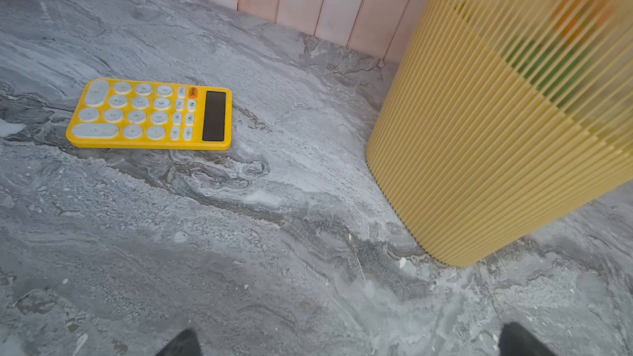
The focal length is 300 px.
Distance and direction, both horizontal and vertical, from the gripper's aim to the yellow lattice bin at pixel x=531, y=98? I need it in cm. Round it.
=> 12 centimetres to the right, 4 centimetres up
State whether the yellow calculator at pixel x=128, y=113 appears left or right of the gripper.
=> left
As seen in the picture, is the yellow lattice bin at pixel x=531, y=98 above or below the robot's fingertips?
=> above
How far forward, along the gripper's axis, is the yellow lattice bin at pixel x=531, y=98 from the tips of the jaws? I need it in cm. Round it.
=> roughly 14 centimetres
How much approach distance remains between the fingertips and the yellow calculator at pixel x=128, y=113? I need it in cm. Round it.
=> roughly 23 centimetres
